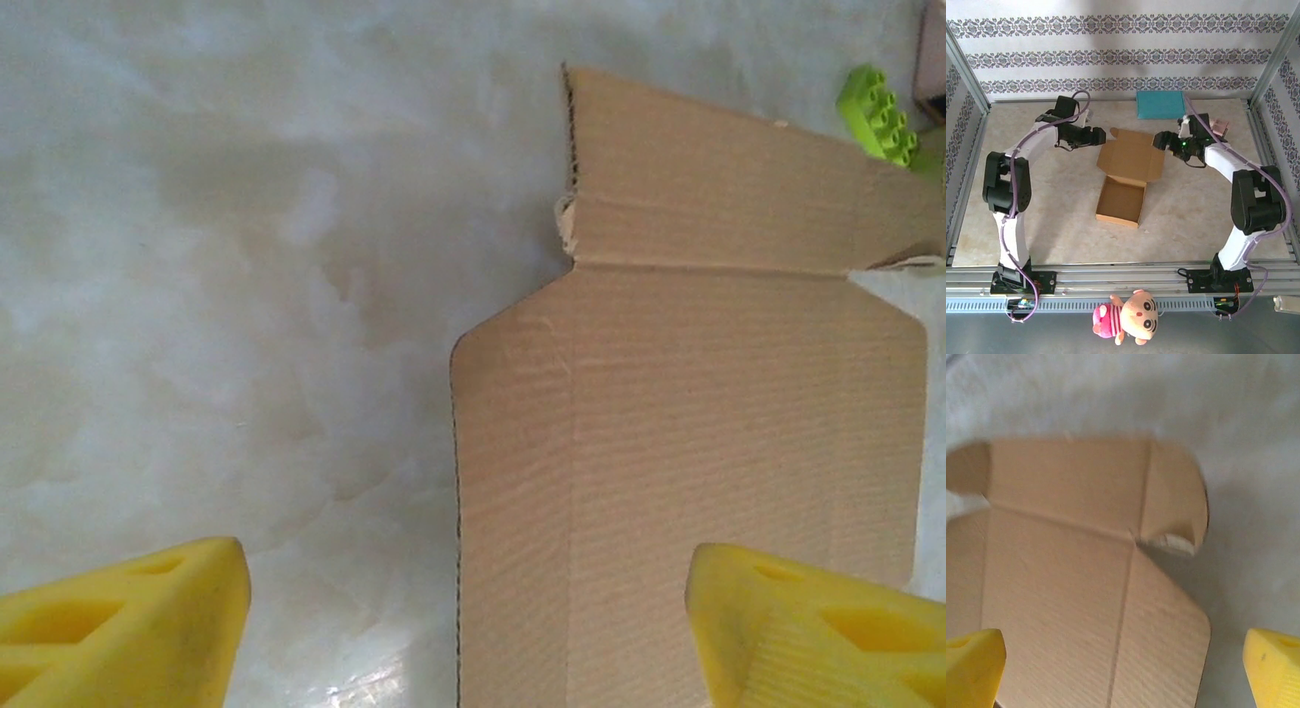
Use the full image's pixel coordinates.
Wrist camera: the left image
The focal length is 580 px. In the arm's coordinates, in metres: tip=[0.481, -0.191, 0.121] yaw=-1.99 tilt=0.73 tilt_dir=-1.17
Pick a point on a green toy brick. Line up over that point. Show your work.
Green toy brick: pixel (878, 111)
Spot straight below the gripper: (296, 484)
Error right in the picture ≈ 0.322 m
Error up in the picture ≈ 0.192 m
Picture right, in the arm's axes = (cos(yaw), sin(yaw)) = (cos(-1.99), sin(-1.99)) = (-0.407, -0.913)
Picture up, in the arm's axes = (-sin(yaw), cos(yaw)) = (0.913, -0.407)
Move = error right × picture right + error up × picture up = 0.322 × (-0.407, -0.913) + 0.192 × (0.913, -0.407) = (0.044, -0.372) m
Target = tip + move = (0.481, -0.191) + (0.044, -0.372) = (0.525, -0.563) m
Distance to move = √(0.044² + (-0.372)²) = 0.375 m
Lined up before the move (within 0.02 m)? 0.375 ≥ 0.02, so no
